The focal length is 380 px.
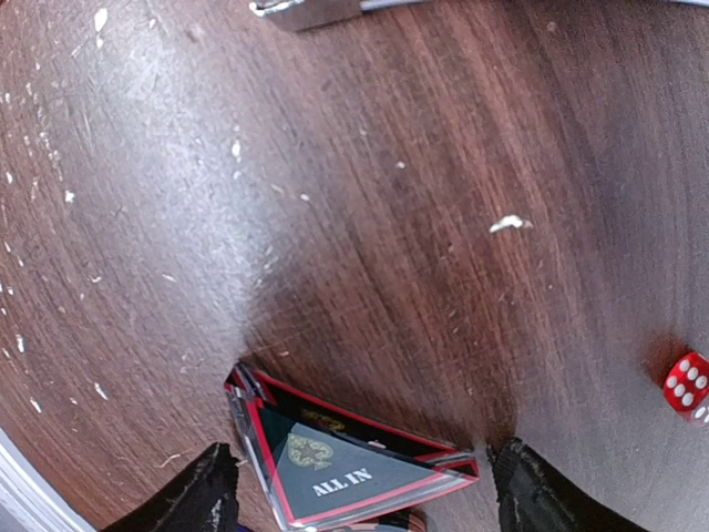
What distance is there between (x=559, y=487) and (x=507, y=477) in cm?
2.1

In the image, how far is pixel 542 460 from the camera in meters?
0.074

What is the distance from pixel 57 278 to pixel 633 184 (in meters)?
0.148

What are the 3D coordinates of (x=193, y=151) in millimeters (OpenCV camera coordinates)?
(-34, -23, 69)

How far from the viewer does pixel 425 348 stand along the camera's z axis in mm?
81

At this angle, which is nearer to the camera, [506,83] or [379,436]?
[506,83]

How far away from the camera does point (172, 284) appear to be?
0.080 metres

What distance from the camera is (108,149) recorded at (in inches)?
2.76

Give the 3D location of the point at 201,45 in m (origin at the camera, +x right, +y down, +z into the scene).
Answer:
(-0.032, -0.043, 0.062)

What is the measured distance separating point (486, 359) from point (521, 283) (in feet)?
0.065

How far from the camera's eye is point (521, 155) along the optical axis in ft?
0.214

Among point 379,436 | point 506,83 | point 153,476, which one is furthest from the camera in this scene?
point 153,476

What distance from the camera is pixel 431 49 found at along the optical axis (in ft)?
0.197

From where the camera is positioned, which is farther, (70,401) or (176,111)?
(70,401)

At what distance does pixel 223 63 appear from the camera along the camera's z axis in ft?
0.207

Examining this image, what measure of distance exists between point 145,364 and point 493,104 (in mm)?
105

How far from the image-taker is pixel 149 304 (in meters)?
0.083

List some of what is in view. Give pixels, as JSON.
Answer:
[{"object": "red die", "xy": [687, 386]}]
